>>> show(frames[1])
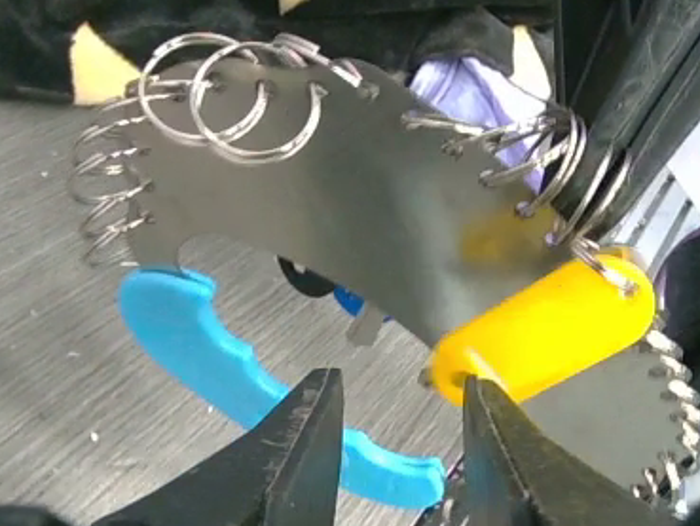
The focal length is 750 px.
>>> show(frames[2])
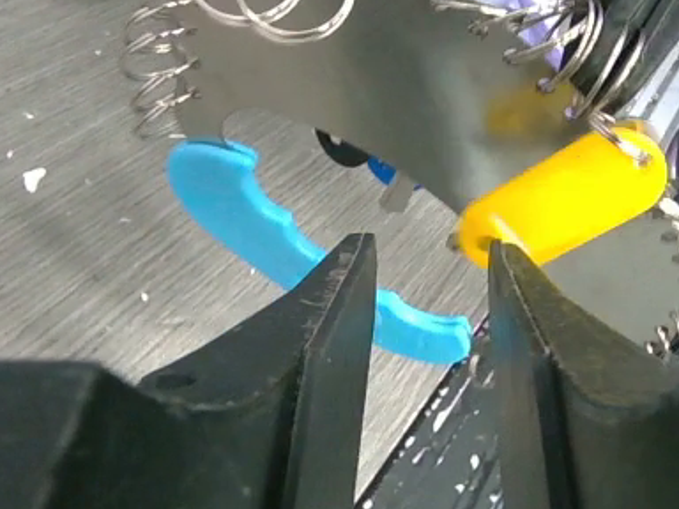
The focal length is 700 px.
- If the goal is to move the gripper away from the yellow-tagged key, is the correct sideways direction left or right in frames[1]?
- Left
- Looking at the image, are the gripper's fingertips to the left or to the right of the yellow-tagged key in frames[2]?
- Left
